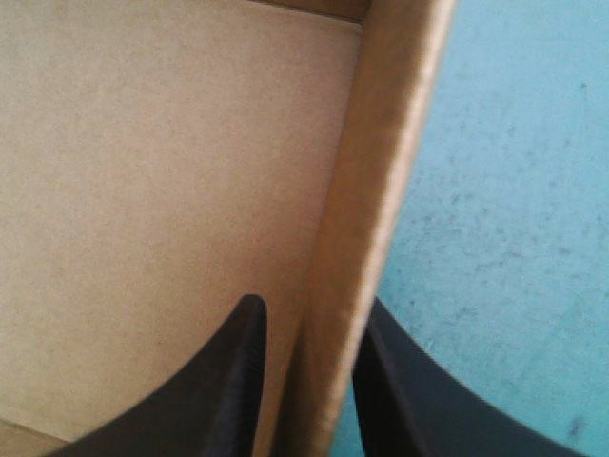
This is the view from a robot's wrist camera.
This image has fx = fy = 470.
Depth to the spot at 111,334, please. (in millimeters) A rough figure will do. Reply in plain English.
193 mm.
Let me know the depth of the spot at 499,14. (in millimeters) A rough figure will do. Reply in plain English.
Its depth is about 198 mm.
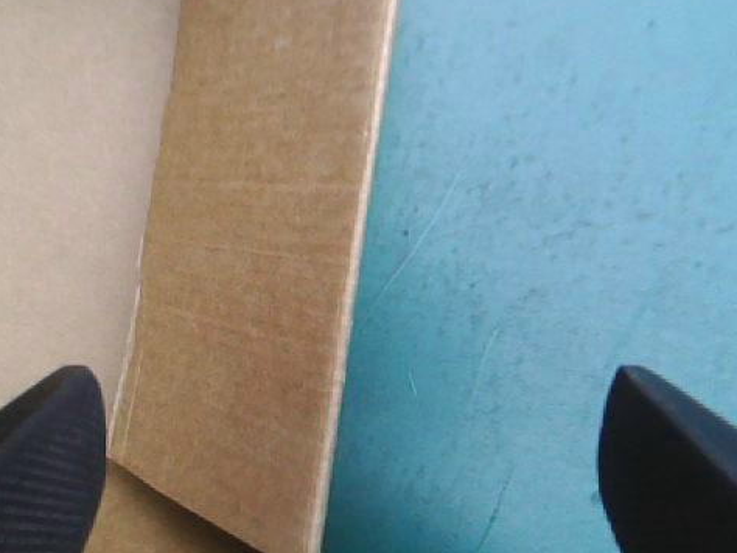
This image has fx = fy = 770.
Depth to the spot at 579,61, please. (in millimeters) A rough figure will do. Reply in plain English.
287 mm.
Let me know the depth of the spot at 45,550. (in millimeters) A rough figure will do. Reply in plain English.
Its depth is about 104 mm.
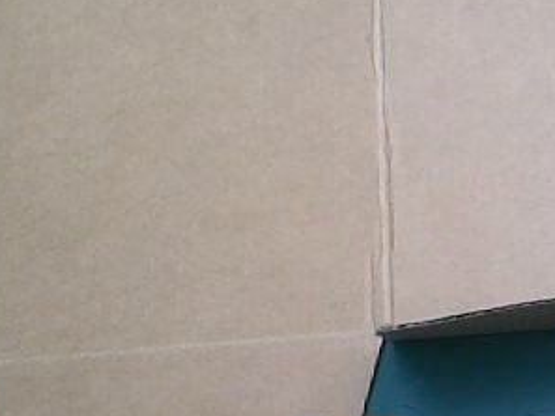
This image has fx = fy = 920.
Depth to the spot at 402,329, please. (in millimeters) A rough figure will do. Reply in plain English.
335 mm.
Let me know the depth of the spot at 548,118. (in millimeters) A rough figure will do. Reply in plain English.
Its depth is about 375 mm.
